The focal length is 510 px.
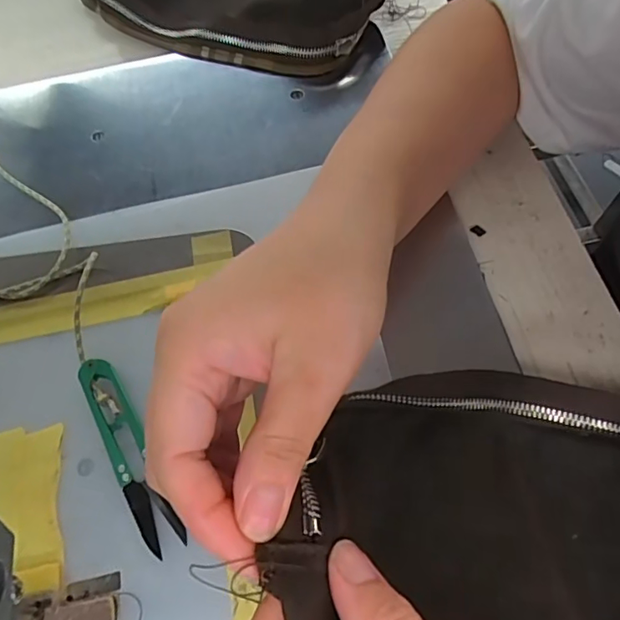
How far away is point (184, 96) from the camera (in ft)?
1.262

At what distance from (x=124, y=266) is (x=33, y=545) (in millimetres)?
158

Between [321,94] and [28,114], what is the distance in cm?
21.9

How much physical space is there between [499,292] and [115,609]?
25.8cm

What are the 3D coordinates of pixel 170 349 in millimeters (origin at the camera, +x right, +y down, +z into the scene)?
(-42, 12, 154)

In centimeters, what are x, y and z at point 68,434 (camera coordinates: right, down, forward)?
(-13.1, 6.7, 28.0)

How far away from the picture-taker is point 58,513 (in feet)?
0.870

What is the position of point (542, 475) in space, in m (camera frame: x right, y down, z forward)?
(0.105, 0.074, 0.239)

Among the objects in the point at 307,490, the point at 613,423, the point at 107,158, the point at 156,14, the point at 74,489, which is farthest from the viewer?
the point at 156,14

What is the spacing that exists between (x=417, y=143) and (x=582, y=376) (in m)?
0.160

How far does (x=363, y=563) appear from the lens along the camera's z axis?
16.3 cm

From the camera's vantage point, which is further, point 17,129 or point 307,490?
point 17,129

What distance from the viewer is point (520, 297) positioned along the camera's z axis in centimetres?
30.5

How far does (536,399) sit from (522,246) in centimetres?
11.1

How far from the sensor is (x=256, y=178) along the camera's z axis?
13.49 inches

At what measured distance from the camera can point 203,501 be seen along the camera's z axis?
152 mm

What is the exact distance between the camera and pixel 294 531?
0.530ft

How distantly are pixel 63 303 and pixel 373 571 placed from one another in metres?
0.240

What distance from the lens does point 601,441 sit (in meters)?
0.245

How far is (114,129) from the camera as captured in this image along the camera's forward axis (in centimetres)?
36.9

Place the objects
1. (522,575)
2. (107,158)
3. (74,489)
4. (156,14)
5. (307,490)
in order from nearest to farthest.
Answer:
(307,490) < (522,575) < (74,489) < (107,158) < (156,14)

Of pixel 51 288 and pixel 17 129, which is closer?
pixel 51 288

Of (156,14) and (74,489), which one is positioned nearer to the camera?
(74,489)
